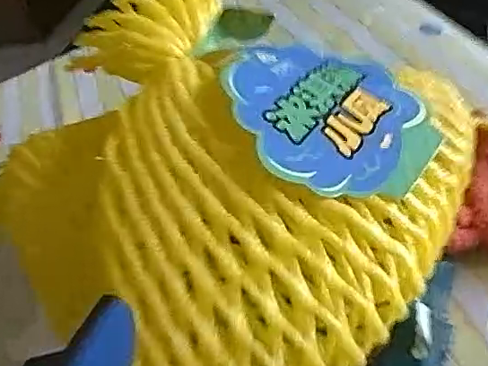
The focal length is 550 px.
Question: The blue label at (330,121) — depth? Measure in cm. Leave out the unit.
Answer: 15.7

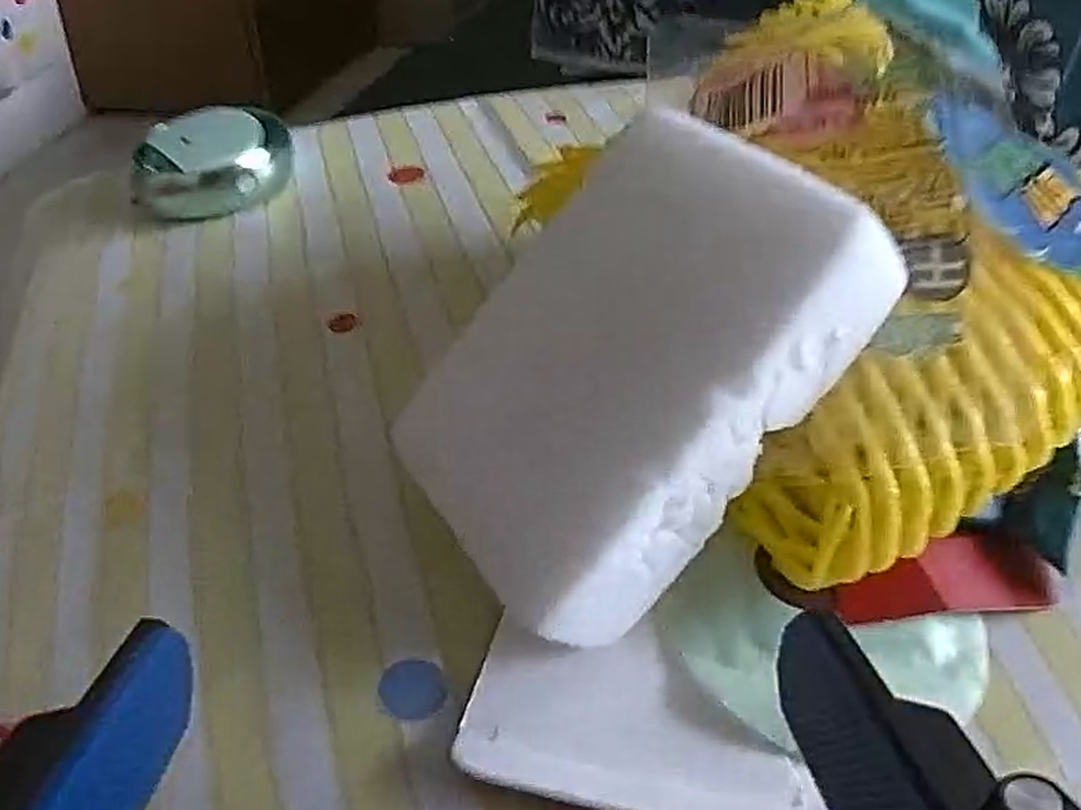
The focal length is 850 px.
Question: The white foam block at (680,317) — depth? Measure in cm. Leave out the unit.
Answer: 15.5

